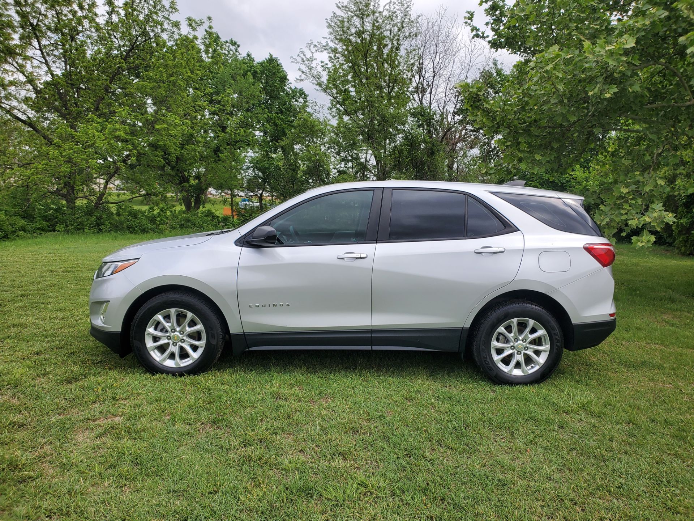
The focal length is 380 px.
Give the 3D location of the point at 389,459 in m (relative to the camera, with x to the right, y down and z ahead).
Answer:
(0.26, 1.22, 2.35)

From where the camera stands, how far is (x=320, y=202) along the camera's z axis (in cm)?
353

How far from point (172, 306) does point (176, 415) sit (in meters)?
0.95

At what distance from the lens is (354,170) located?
18828mm

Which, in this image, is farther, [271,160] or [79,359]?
[271,160]

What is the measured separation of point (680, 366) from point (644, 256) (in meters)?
11.7

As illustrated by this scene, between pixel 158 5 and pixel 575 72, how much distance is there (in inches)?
917

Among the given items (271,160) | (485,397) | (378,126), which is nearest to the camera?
(485,397)

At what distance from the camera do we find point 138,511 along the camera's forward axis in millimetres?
1932

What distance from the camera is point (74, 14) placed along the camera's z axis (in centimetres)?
1830

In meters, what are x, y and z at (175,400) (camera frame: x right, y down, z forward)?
(-1.32, 1.08, 2.96)

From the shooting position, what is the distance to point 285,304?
10.8 ft

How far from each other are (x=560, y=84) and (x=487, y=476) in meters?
5.19

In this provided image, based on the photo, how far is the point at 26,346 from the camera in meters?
3.97

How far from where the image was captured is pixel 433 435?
257 cm

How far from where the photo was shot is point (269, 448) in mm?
2439

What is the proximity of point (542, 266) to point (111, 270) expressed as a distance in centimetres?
377

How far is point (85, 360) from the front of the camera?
3.70m

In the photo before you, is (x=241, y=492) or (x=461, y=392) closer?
(x=241, y=492)

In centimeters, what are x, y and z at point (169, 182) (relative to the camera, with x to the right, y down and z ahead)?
(-1004, -443, 2167)

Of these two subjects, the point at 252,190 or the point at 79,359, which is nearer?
the point at 79,359

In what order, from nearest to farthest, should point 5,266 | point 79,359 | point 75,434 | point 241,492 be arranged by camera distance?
point 241,492 < point 75,434 < point 79,359 < point 5,266

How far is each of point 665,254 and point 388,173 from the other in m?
11.5
